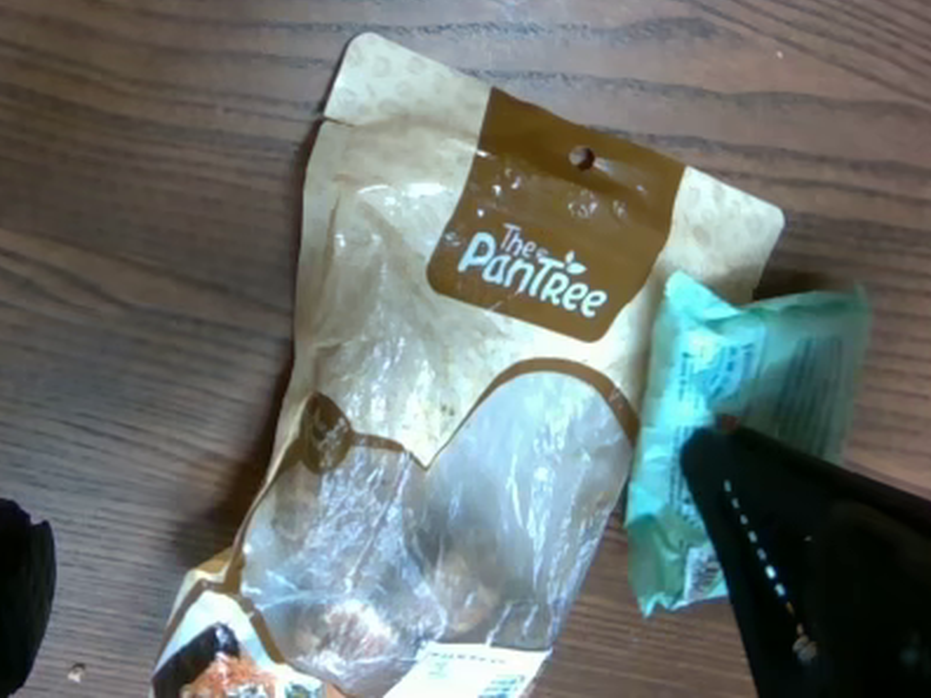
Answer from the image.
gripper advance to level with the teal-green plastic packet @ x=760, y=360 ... 0.131m
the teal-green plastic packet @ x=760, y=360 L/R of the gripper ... Right
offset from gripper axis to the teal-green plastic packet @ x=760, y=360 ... Right by 0.111m and down by 0.055m
